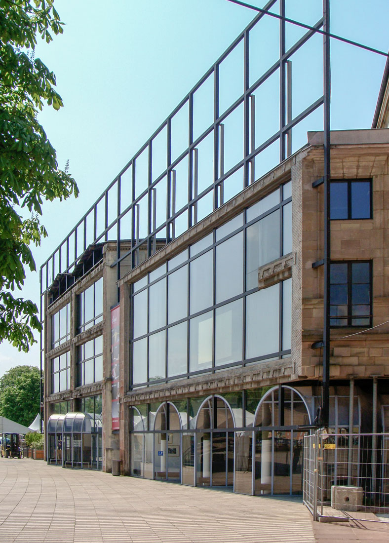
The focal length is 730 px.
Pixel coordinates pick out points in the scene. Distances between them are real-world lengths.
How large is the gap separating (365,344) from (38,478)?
18.4 metres

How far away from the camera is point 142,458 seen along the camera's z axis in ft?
106

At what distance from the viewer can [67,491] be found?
75.0 feet

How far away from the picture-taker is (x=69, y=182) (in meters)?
11.0

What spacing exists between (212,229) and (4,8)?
15742mm

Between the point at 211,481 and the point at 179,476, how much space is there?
3.53 meters

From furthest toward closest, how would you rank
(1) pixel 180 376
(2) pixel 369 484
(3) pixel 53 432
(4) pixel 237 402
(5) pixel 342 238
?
1. (3) pixel 53 432
2. (1) pixel 180 376
3. (4) pixel 237 402
4. (5) pixel 342 238
5. (2) pixel 369 484

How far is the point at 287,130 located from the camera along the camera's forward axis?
20953mm

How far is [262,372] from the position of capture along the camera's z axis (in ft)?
67.4

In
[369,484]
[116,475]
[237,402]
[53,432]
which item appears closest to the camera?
[369,484]

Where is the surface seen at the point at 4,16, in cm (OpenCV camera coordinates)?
(-254, -341, 975)

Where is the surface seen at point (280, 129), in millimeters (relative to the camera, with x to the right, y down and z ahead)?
(2487, -4135, 21172)

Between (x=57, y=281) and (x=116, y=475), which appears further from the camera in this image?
(x=57, y=281)

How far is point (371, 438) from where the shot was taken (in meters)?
18.1

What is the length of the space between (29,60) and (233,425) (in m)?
15.4

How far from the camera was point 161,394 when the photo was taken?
28969mm

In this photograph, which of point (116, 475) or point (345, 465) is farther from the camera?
point (116, 475)

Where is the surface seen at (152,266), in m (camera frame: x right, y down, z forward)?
(-1.79, -0.22, 31.22)

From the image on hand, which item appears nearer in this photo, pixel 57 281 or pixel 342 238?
pixel 342 238

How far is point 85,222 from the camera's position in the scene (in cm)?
4681

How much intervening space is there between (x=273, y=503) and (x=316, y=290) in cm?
558

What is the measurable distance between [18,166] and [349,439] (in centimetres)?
957

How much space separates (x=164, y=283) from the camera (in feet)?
98.3
